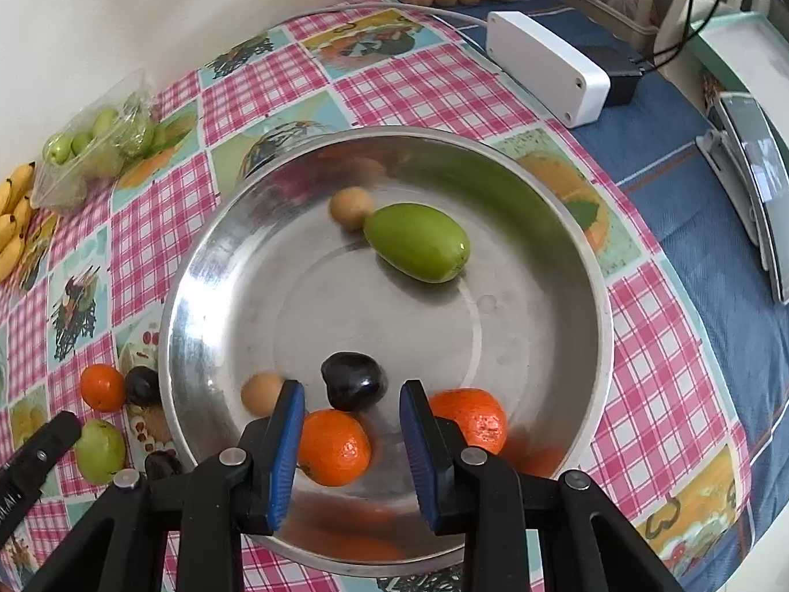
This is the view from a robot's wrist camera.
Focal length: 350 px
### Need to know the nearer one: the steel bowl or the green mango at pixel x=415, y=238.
the green mango

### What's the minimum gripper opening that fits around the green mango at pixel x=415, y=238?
3.5 centimetres

